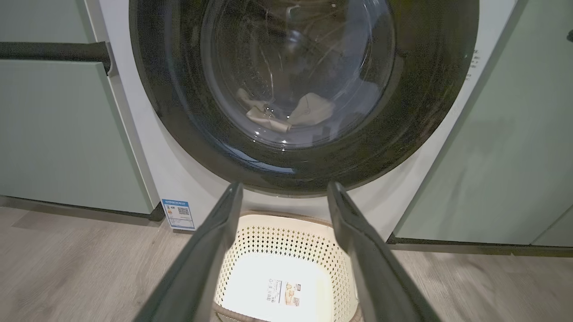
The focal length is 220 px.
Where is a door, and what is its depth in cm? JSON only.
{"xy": [284, 188], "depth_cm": 43.3}
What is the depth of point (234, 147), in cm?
40.5
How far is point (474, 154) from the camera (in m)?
0.408
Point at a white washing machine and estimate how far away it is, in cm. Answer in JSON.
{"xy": [188, 178], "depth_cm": 48.4}
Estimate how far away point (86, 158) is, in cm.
46.9
